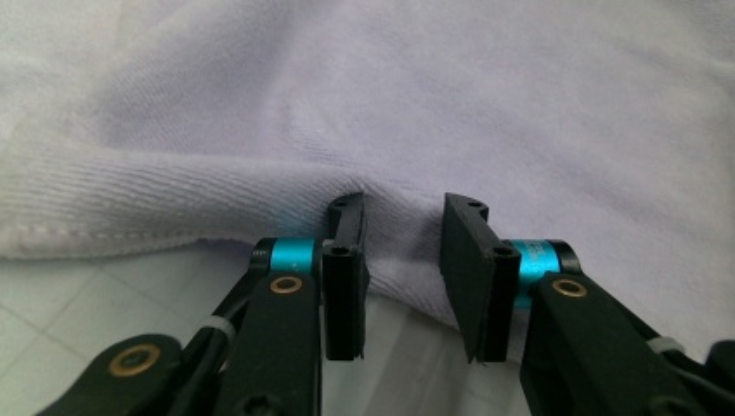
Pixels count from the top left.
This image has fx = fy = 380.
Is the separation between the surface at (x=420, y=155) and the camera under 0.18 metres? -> Yes
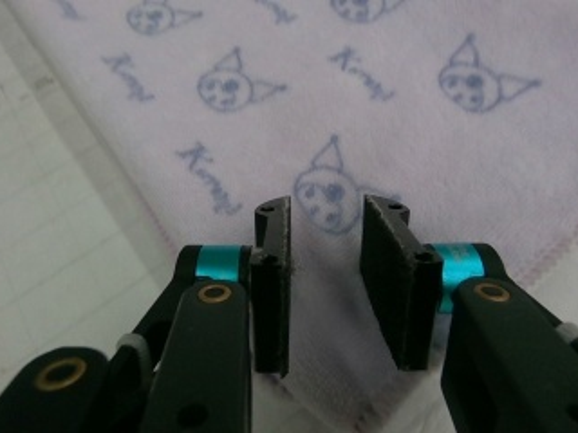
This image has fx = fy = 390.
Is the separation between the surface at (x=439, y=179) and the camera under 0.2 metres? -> Yes
